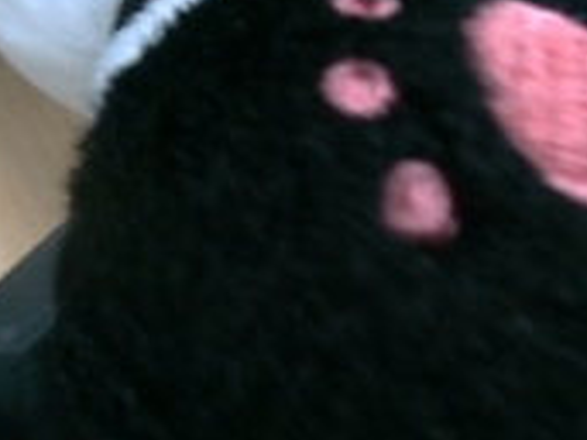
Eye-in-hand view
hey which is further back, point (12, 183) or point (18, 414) Point (12, 183).
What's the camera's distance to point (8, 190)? Around 20.7 cm.
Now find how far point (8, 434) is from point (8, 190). Around 14.9 cm.
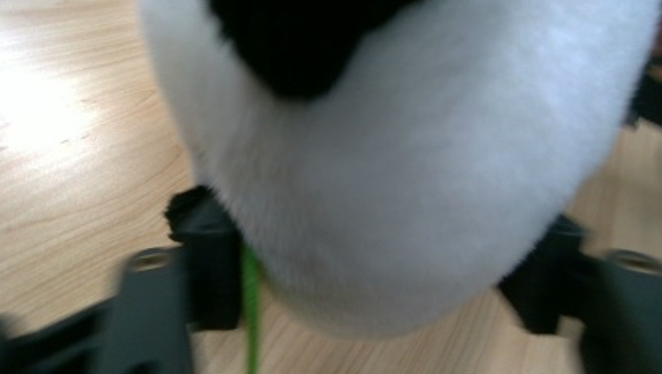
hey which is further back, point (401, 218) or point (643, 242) Point (643, 242).
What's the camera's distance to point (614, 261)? Around 6.3 cm.
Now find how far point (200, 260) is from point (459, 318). Around 16.0 cm.
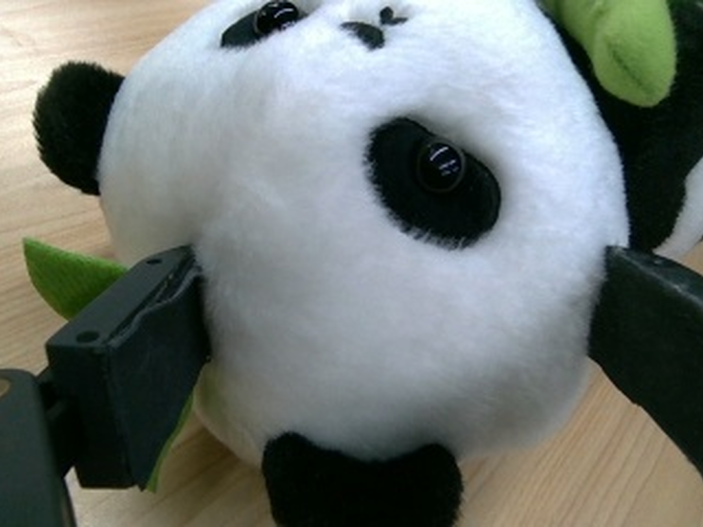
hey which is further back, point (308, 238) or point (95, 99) Point (95, 99).
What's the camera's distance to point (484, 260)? Around 7.5 cm.
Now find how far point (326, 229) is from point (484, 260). Around 2.5 cm.
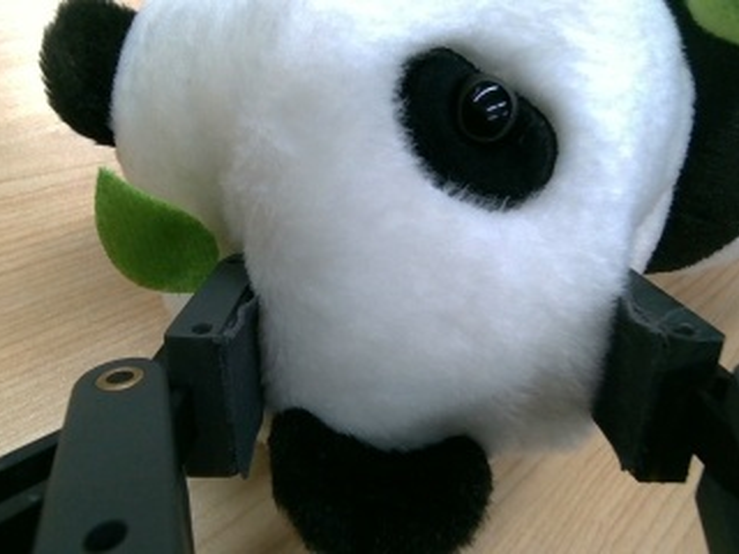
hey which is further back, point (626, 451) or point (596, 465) Point (596, 465).
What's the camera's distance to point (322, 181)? Around 8.0 cm.
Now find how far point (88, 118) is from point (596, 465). Around 16.1 cm.
